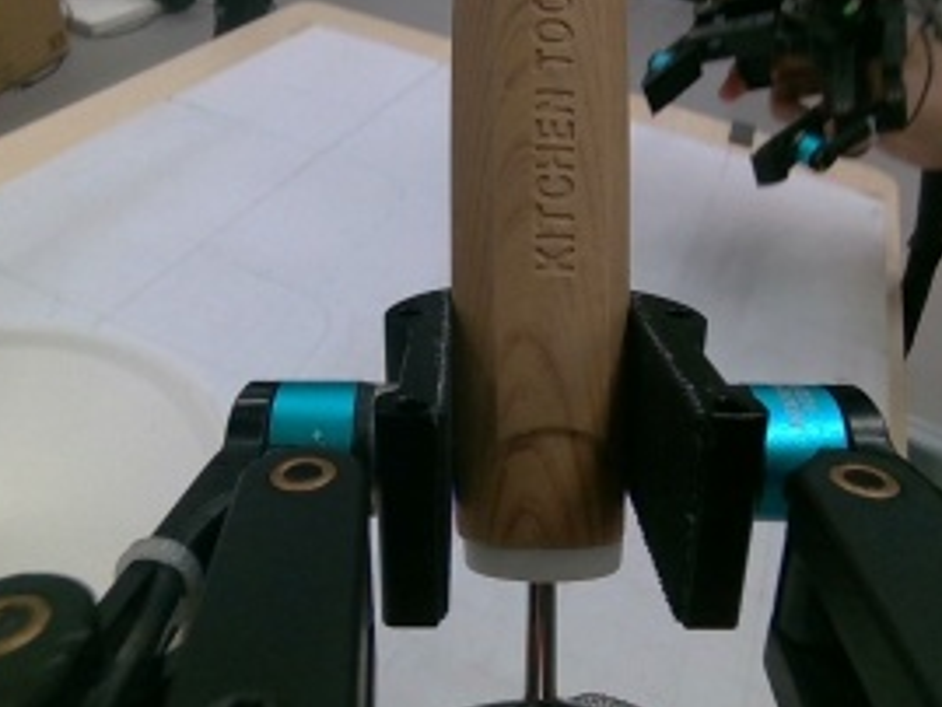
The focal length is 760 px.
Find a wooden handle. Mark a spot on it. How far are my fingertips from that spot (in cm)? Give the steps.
Where the fingertips would meet: at (531, 372), depth ≈ 11.4 cm
Wooden handle: at (541, 120), depth ≈ 9.4 cm
Forward = object depth - fingertip depth = 9.4 - 11.4 = -2.0 cm
Right of the fingertips ≈ 0.0 cm
Down from the fingertips ≈ -3.3 cm
Total distance = √(forward² + right² + down²) = √((-2.0)² + 0.0² + (-3.3)²) = 3.9 cm
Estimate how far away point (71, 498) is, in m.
0.282
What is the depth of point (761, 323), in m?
0.443
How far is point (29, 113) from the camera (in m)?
1.797
